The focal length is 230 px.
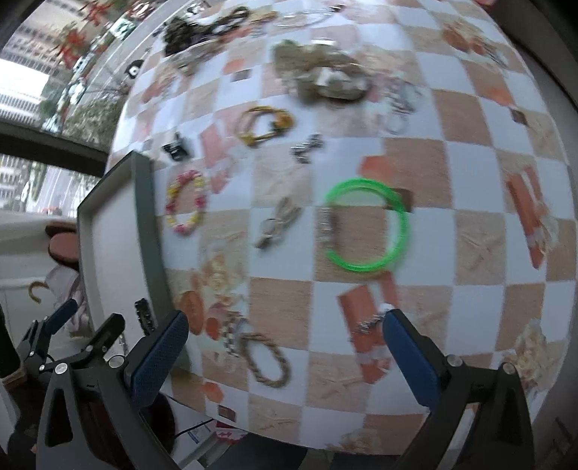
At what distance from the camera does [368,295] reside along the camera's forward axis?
18.3 cm

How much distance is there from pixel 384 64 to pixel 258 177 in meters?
0.196

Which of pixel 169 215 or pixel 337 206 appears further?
pixel 169 215

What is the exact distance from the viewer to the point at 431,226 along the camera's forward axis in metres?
0.171

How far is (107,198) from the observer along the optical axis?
0.310 m

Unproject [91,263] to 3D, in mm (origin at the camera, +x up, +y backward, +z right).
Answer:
(-46, -309, -364)

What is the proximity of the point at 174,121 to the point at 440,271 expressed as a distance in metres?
0.371

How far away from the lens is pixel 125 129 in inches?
12.74

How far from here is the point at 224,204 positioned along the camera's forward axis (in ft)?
0.772

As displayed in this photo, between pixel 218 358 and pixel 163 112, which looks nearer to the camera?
pixel 218 358

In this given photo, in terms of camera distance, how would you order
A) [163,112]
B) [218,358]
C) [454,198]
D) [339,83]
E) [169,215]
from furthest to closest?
[163,112], [169,215], [218,358], [339,83], [454,198]

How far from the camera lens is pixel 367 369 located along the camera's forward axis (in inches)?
6.88

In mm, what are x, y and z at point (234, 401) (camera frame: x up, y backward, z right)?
(-191, -212, -63)

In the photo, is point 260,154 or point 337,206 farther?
point 260,154

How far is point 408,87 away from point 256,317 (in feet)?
0.934

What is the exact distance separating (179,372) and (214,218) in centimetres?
20.8

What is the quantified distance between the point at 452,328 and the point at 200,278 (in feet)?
0.850

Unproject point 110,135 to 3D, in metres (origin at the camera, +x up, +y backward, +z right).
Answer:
(1.588, -2.518, -2.724)

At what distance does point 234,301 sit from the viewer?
22.2 cm

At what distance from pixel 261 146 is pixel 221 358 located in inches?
9.17

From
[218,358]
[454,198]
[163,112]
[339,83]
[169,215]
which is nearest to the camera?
[454,198]

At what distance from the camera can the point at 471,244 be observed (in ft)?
0.513

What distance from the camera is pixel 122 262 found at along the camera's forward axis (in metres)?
0.281
